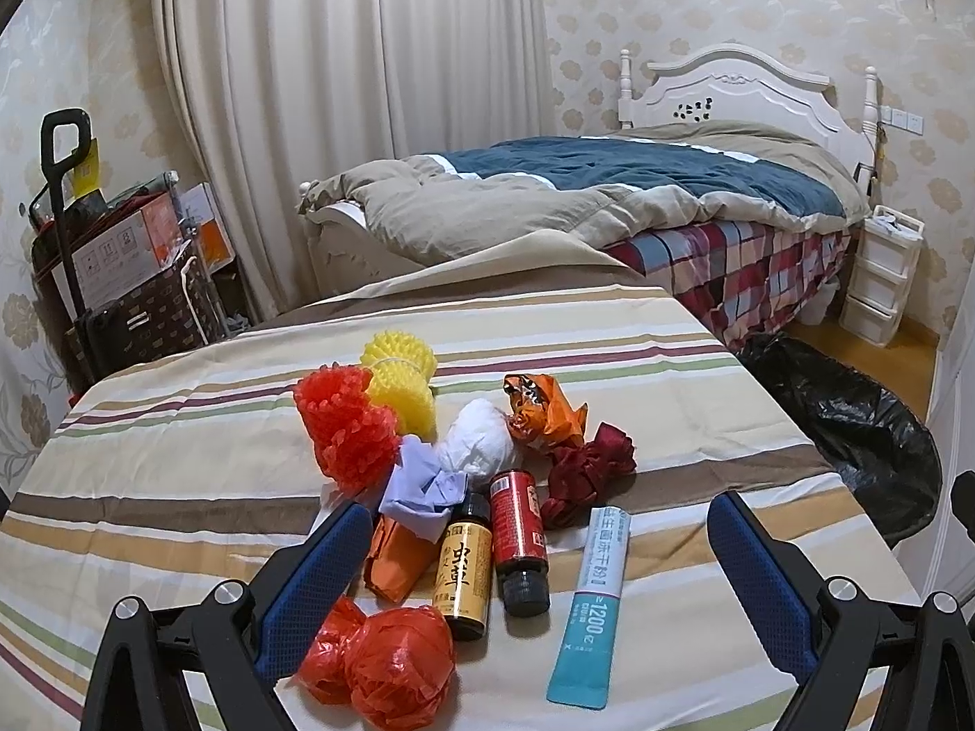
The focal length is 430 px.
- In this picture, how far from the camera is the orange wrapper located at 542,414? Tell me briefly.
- Close to 22.6 centimeters.
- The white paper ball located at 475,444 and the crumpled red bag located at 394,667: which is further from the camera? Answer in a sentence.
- That's the white paper ball.
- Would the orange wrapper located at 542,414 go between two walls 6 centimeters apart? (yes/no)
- Yes
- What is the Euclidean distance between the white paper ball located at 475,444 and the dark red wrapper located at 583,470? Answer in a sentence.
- I'd say 5.6 centimeters.
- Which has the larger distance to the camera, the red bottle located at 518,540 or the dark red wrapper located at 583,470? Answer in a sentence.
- It would be the dark red wrapper.
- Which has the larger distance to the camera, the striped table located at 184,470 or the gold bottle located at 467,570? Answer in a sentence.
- The striped table is deeper.
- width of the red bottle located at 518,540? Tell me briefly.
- 2.3 centimeters wide.
